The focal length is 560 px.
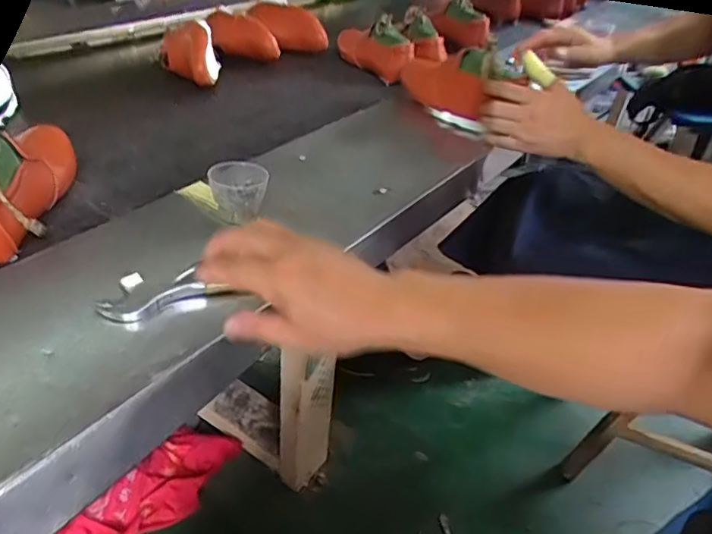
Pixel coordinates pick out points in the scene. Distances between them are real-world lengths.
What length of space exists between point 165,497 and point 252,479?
166 millimetres

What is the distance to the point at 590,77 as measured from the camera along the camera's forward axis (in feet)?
4.101

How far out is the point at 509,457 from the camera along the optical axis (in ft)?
4.166

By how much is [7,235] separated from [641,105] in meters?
1.363

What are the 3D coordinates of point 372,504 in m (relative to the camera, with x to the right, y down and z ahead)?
(0.032, 0.470, 1.118)

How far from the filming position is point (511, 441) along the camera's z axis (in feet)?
4.143

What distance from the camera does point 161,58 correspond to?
3.594 ft

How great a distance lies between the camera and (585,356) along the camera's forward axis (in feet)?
1.233

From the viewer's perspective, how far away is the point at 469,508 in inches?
44.93

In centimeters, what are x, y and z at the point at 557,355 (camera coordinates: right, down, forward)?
(13.3, 5.8, 37.9)

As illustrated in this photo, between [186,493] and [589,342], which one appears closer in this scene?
[589,342]

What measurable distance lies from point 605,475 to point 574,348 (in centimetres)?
92.6

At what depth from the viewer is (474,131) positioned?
863mm

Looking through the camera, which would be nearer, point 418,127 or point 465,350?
point 465,350

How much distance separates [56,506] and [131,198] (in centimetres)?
42.9

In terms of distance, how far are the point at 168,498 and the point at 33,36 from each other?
1056mm

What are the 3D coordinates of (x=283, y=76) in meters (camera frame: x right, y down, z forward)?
(-0.145, -0.376, 1.106)

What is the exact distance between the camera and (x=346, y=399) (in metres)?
1.241

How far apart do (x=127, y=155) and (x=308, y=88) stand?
0.434 m

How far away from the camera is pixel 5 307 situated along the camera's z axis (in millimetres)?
474

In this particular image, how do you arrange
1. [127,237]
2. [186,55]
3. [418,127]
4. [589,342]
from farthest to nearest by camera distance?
[186,55]
[418,127]
[127,237]
[589,342]

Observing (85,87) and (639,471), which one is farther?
(639,471)

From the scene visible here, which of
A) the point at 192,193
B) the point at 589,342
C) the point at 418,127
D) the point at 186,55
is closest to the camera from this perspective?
the point at 589,342
